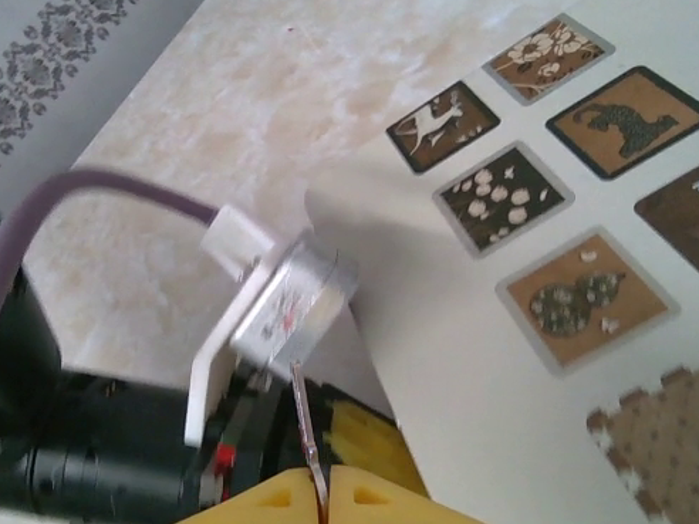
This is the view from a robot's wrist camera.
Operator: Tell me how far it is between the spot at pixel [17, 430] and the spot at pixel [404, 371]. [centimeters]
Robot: 12.7cm.
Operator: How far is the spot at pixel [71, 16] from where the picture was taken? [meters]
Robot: 0.637m.
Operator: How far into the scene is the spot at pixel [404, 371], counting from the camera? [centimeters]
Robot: 18.8cm.
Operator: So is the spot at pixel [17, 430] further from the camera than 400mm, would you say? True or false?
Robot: False.
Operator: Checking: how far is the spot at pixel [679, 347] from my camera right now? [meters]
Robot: 0.153m.
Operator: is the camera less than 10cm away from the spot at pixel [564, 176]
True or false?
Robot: False.
